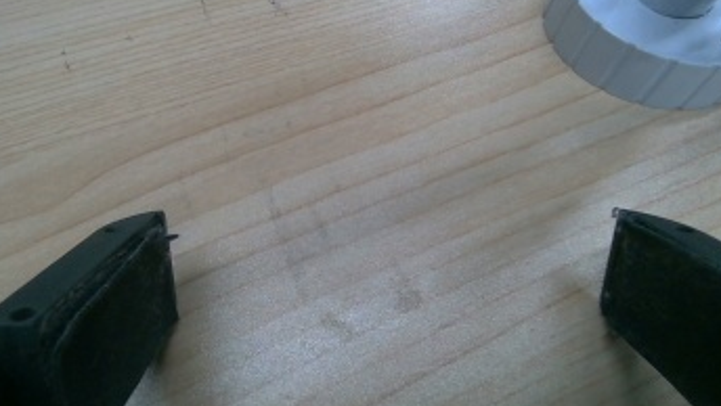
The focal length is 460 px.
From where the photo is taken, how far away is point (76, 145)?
0.370 feet

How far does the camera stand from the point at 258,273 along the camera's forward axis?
10.0cm

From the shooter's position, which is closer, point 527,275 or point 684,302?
point 684,302

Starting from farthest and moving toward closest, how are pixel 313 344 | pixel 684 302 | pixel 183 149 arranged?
pixel 183 149
pixel 313 344
pixel 684 302

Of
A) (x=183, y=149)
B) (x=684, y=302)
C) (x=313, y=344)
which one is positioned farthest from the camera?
(x=183, y=149)

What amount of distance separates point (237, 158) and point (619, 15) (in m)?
0.105

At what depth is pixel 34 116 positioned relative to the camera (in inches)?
4.59

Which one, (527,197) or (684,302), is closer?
(684,302)

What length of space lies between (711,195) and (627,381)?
2.07 inches

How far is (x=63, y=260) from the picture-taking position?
0.064 m

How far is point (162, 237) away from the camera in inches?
3.12

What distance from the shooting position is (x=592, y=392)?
91 millimetres

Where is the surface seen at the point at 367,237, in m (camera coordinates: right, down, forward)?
(0.002, 0.008, 0.104)

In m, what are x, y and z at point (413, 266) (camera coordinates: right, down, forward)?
(0.012, 0.014, 0.102)

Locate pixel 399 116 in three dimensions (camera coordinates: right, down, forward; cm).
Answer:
(1.0, -2.3, 12.0)

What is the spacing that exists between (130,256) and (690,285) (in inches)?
3.36

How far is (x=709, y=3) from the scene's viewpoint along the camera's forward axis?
0.119 metres

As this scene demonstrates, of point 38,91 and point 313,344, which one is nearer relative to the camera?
point 313,344

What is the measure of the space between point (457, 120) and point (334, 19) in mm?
49

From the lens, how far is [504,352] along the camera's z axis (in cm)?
9.4

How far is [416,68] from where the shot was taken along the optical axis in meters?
0.128

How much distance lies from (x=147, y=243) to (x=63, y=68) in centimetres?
8.3
